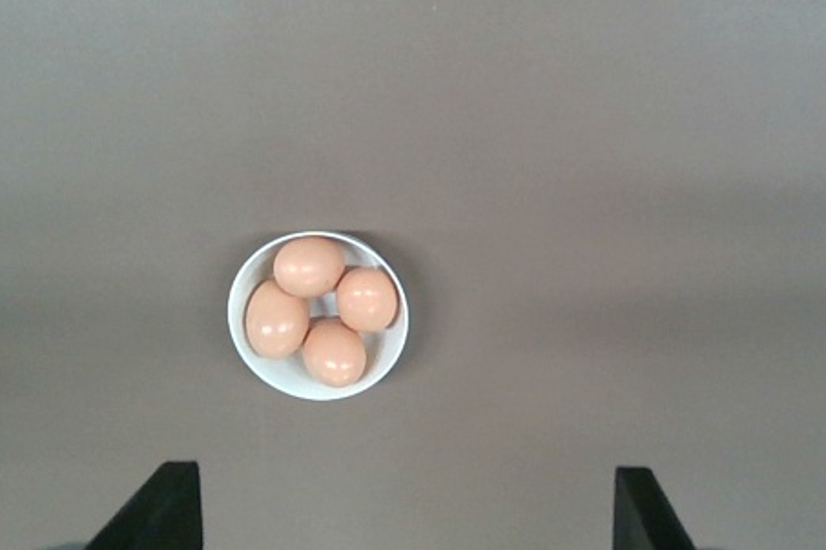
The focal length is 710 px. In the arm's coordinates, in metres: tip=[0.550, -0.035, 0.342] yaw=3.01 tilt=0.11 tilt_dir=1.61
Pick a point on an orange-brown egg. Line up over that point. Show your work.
Orange-brown egg: pixel (369, 299)
Where the gripper would land: (430, 203)
Error right in the picture ~ -0.042 m
Error up in the picture ~ -0.055 m
Picture right, in the arm's axes = (cos(yaw), sin(yaw)) = (cos(3.01), sin(3.01)) = (-0.991, 0.131)
Picture up, in the arm's axes = (-sin(yaw), cos(yaw)) = (-0.131, -0.991)
Move = error right * picture right + error up * picture up = -0.042 * (-0.991, 0.131) + (-0.055) * (-0.131, -0.991) = (0.049, 0.049) m
New position = tip + move = (0.550, -0.035) + (0.049, 0.049) = (0.599, 0.014) m
Length of the move = sqrt(0.049**2 + 0.049**2) = 0.069 m
Already lined up (within 0.02 m)? 0.069 >= 0.02, so no
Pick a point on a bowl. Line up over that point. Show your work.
Bowl: pixel (287, 376)
Where the gripper would land: (430, 203)
Error right in the picture ~ -0.102 m
Error up in the picture ~ -0.112 m
Picture right, in the arm's axes = (cos(yaw), sin(yaw)) = (cos(3.01), sin(3.01)) = (-0.991, 0.131)
Picture up, in the arm's axes = (-sin(yaw), cos(yaw)) = (-0.131, -0.991)
Move = error right * picture right + error up * picture up = -0.102 * (-0.991, 0.131) + (-0.112) * (-0.131, -0.991) = (0.116, 0.098) m
New position = tip + move = (0.550, -0.035) + (0.116, 0.098) = (0.666, 0.063) m
Length of the move = sqrt(0.116**2 + 0.098**2) = 0.152 m
Already lined up (within 0.02 m)? 0.152 >= 0.02, so no
